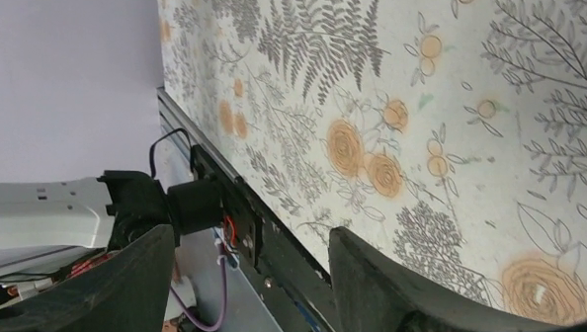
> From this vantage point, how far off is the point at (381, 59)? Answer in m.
0.251 m.
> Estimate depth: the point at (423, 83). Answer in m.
0.229 m.
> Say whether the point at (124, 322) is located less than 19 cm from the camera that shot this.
Yes.
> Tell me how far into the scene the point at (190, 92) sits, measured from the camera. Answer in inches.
22.8 in.
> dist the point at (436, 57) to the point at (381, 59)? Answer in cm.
3.9 cm.
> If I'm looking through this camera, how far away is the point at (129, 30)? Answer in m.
0.667 m.
